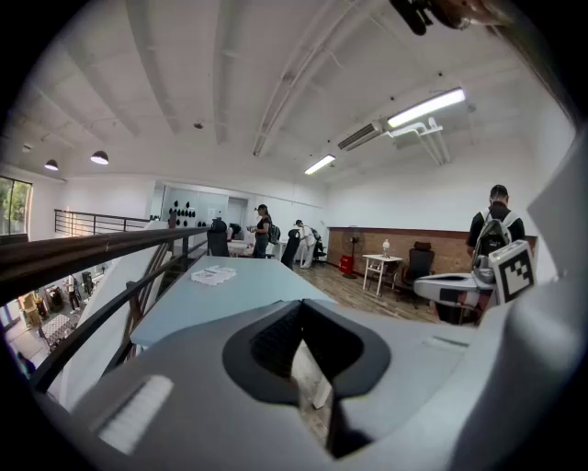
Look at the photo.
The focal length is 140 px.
<question>Which of point (367, 172) and point (416, 267) is at the greater distance from the camera?</question>
<answer>Point (367, 172)</answer>
<question>Which is nearer to the camera, would you say: point (384, 176) or point (251, 147)?</question>
<answer>Point (384, 176)</answer>
<question>Can you see whether point (373, 246) or point (398, 179) is farther from the camera?</question>
<answer>Point (373, 246)</answer>
<question>Does point (228, 137) lie beyond 26 feet of the camera? Answer yes or no.</question>
<answer>No</answer>
